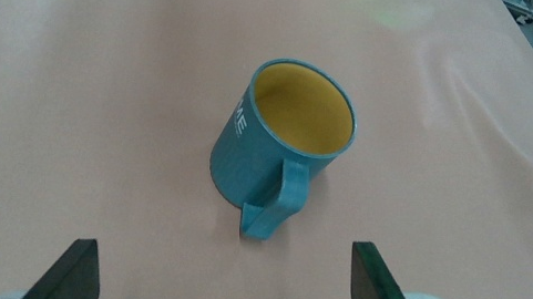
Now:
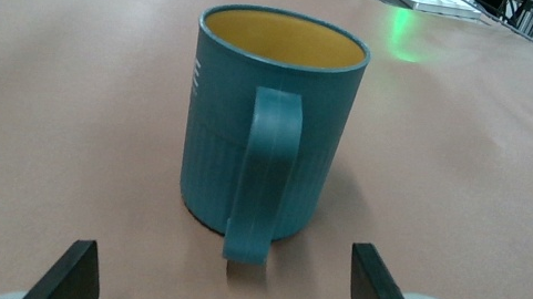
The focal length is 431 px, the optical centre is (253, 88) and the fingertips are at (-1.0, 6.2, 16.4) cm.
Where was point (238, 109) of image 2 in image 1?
[268, 164]
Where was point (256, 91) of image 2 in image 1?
[283, 162]
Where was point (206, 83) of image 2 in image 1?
[249, 139]
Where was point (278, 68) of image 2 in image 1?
[300, 153]
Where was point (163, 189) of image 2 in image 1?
[198, 165]
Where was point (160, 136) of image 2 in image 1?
[193, 108]
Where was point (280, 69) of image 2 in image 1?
[301, 153]
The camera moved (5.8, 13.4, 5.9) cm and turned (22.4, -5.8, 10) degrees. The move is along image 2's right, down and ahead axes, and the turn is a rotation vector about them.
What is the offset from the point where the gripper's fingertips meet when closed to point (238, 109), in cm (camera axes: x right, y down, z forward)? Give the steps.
In image 1: (268, 164)
Lens distortion: small
With the camera's turn undone = (268, 164) rotated by (-22.4, 5.8, -10) degrees = (350, 354)
Shift in y = 354 - 109 = 245 px
Pixels from centre = 354 - 88 = 266 px
Depth = (focal length * move down - pixels from centre * move ahead) / shift = (431 * 13.4 - 266 * 5.9) / 245 = (5775.4 - 1569.4) / 245 = 4206 / 245 = 17.2 cm
Right of the camera = (x - centre x) * depth / focal length = (238 - 253) * 17.2 / 431 = -0.6 cm
Down from the camera = (y - centre y) * depth / focal length = (109 - 88) * 17.2 / 431 = 0.8 cm
From the fingertips = (right, down, depth) - fingertips = (-0.6, 0.8, 17.2) - (-1.0, 6.2, 16.4) = (0.4, -5.4, 0.8) cm
Between the fingers? no
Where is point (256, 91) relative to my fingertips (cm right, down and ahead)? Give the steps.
In image 1: (283, 162)
Lens distortion: small
With the camera's turn undone = (283, 162) rotated by (-22.4, 5.8, -10) degrees = (367, 348)
Shift in y = 348 - 91 = 257 px
Pixels from centre = 348 - 88 = 260 px
Depth = (focal length * move down - pixels from centre * move ahead) / shift = (431 * 13.4 - 260 * 5.9) / 257 = (5775.4 - 1534) / 257 = 4241.4 / 257 = 16.5 cm
Right of the camera = (x - centre x) * depth / focal length = (256 - 253) * 16.5 / 431 = 0.1 cm
Down from the camera = (y - centre y) * depth / focal length = (91 - 88) * 16.5 / 431 = 0.1 cm
From the fingertips = (right, down, depth) - fingertips = (0.1, 0.1, 16.5) - (-1.0, 6.2, 16.4) = (1.1, -6.1, 0.1) cm
Between the fingers? no
